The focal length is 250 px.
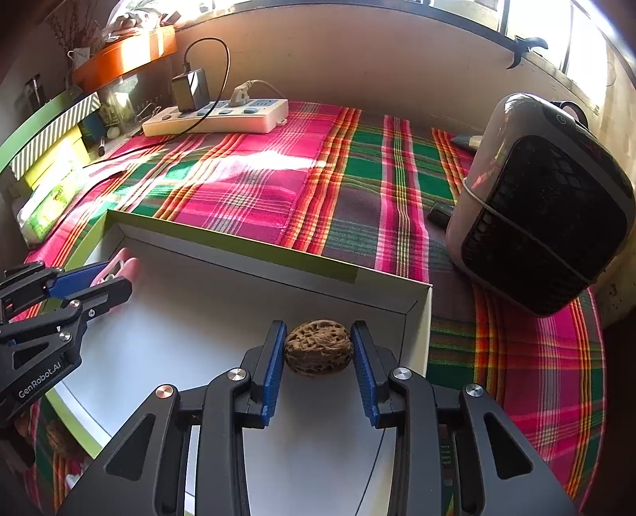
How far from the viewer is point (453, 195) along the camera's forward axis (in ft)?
0.689

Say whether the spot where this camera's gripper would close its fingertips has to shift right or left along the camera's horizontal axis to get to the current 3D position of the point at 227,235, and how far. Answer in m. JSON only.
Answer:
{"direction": "left", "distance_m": 0.048}

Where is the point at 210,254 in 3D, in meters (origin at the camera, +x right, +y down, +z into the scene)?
(-0.067, -0.008, 0.144)

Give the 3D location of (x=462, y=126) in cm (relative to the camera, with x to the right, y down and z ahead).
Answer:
(26.0, -25.0, 32.6)

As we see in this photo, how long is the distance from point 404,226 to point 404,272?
0.137ft

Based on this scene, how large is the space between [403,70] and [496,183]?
35.0 cm

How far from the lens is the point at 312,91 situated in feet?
1.223

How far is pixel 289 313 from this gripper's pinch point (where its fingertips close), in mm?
20

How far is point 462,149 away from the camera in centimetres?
27.6

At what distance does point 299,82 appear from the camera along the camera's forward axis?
1.195 ft

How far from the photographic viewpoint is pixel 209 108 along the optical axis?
11.20 inches

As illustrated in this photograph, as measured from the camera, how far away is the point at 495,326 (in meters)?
0.131

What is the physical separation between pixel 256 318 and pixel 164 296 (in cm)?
6.8

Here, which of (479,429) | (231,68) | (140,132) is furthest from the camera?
(231,68)

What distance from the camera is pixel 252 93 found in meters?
0.396

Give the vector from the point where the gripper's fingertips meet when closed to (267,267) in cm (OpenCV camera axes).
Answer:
(-2.9, -3.6, 0.8)

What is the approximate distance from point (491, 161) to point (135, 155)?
0.419 meters

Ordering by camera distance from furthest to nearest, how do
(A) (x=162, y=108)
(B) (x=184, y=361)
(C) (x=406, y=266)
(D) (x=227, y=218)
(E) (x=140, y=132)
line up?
1. (A) (x=162, y=108)
2. (E) (x=140, y=132)
3. (D) (x=227, y=218)
4. (C) (x=406, y=266)
5. (B) (x=184, y=361)

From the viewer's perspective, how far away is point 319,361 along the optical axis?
0.096 m

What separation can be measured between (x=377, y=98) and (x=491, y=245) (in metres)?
0.368

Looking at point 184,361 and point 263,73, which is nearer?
point 184,361

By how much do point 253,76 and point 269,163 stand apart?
323 millimetres

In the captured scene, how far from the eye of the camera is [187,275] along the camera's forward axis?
5.86 inches

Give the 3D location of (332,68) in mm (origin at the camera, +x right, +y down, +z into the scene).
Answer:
(29, -351, 329)

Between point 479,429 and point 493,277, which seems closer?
point 479,429

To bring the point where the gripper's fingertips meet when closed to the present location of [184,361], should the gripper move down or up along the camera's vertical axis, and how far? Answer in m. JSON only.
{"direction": "down", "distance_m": 0.018}

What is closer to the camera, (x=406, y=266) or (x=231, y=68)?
(x=406, y=266)
